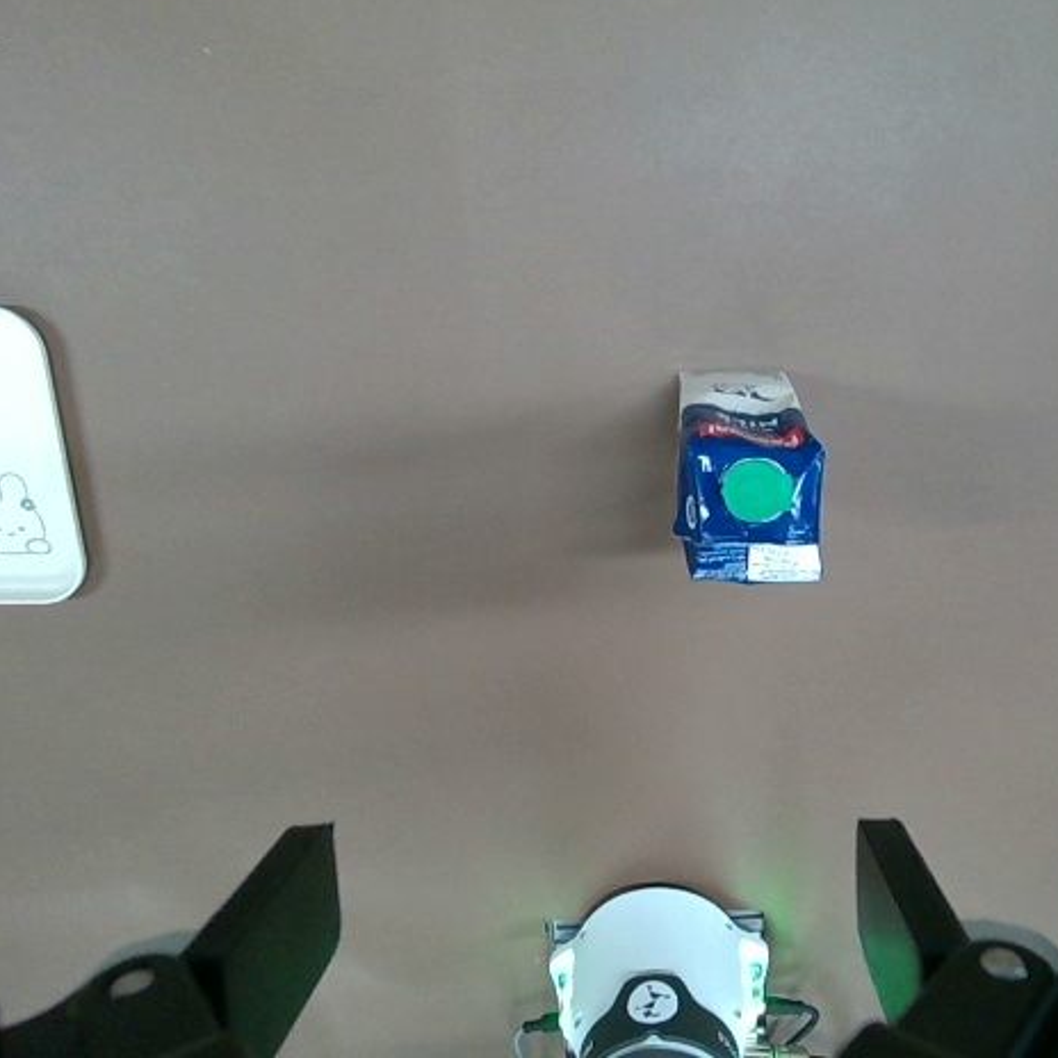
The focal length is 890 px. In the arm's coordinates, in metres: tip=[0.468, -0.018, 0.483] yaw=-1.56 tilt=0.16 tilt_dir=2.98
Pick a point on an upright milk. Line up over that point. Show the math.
Upright milk: pixel (751, 505)
Where the gripper would land: (651, 413)
Error right in the picture ≈ 0.053 m
Error up in the picture ≈ -0.013 m
Picture right, in the arm's axes = (cos(yaw), sin(yaw)) = (cos(-1.56), sin(-1.56)) = (0.011, -1.000)
Picture up, in the arm's axes = (-sin(yaw), cos(yaw)) = (1.000, 0.011)
Move = error right × picture right + error up × picture up = 0.053 × (0.011, -1.000) + (-0.013) × (1.000, 0.011) = (-0.012, -0.053) m
Goal = tip + move = (0.468, -0.018) + (-0.012, -0.053) = (0.456, -0.071) m
Length of the move = √((-0.012)² + (-0.053)²) = 0.054 m
Already lined up (within 0.02 m)? 0.054 ≥ 0.02, so no
